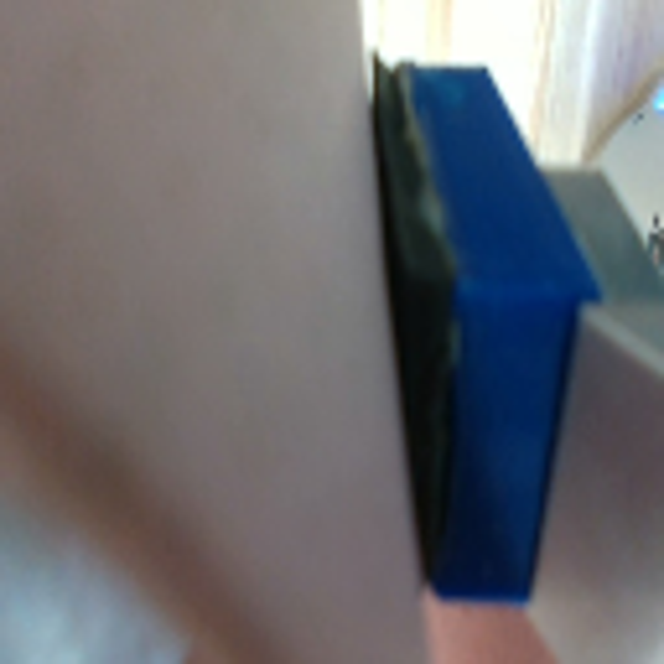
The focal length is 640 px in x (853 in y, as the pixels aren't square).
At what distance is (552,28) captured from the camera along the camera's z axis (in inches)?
24.03

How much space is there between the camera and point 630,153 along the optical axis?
0.64 m

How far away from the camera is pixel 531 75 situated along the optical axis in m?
0.62

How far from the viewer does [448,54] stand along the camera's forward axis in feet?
2.01

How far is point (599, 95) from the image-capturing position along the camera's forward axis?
630 millimetres

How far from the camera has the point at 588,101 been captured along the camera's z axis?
24.83 inches

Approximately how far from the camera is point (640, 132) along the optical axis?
0.64 metres

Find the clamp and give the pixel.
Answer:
[402,339]

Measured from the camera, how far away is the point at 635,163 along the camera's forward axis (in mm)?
644
